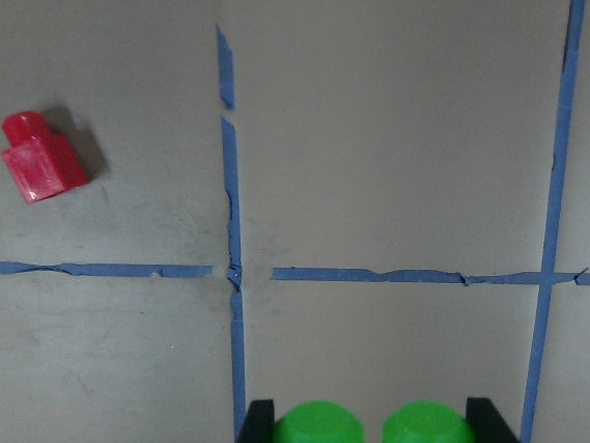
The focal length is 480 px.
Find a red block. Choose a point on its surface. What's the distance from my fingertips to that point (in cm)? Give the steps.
Where the fingertips would meet: at (369, 422), depth ≈ 16.0 cm
Red block: at (39, 158), depth ≈ 31.5 cm
Ahead = object depth − fingertip depth = 31.5 − 16.0 = 15.5 cm
Right of the fingertips ≈ -20.5 cm
Down from the fingertips ≈ -11.7 cm
Straight-line distance = √(ahead² + right² + down²) = √(15.5² + (-20.5)² + (-11.7)²) = 28.2 cm
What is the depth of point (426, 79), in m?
0.33
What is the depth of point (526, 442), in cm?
40.5
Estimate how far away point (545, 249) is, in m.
0.36
